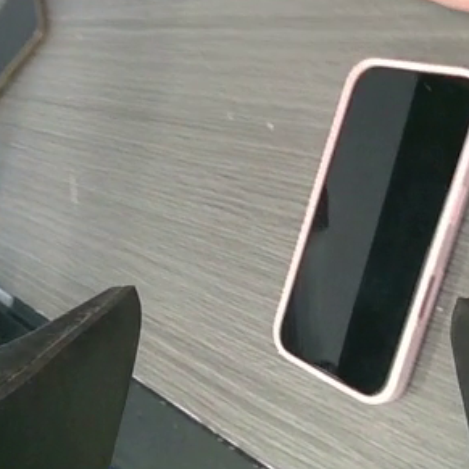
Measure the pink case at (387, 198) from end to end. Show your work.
True size ≈ 14.9 cm
Endpoints: (329, 383), (430, 65)
Apparent size = sqrt((430 - 329)^2 + (383 - 65)^2) = 334 px
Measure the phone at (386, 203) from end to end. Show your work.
True size ≈ 14.9 cm
Endpoints: (329, 382), (431, 65)
Apparent size = sqrt((431 - 329)^2 + (382 - 65)^2) = 333 px
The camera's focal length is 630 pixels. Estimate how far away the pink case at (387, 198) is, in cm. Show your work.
Distance = focal length * true size / apparent size = 630 * 14.9 / 334 = 28.1 cm
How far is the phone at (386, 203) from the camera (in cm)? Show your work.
Distance = focal length * true size / apparent size = 630 * 14.9 / 333 = 28.2 cm
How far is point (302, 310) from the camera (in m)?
0.304
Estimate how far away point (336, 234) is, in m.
0.297
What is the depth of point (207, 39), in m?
0.394
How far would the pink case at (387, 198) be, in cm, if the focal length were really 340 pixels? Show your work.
Distance = focal length * true size / apparent size = 340 * 14.9 / 334 = 15.2 cm
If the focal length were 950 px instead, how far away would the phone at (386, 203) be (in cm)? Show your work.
Distance = focal length * true size / apparent size = 950 * 14.9 / 333 = 42.5 cm
